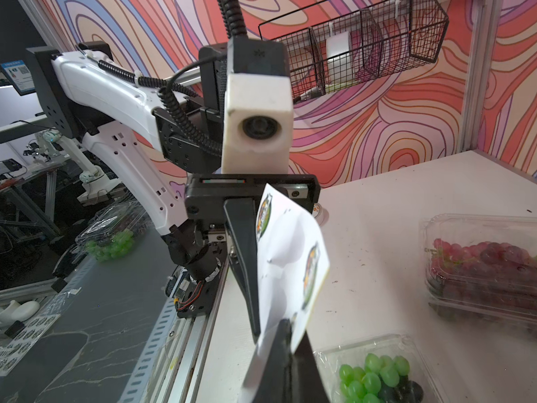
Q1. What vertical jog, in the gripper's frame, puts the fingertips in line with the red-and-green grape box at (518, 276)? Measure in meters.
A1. You'd move 0.125 m down.

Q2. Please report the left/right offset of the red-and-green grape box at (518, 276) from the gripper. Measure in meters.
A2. My estimate is 0.292 m to the right.

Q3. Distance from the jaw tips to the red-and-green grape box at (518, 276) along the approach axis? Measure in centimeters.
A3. Looks like 16.2 cm.

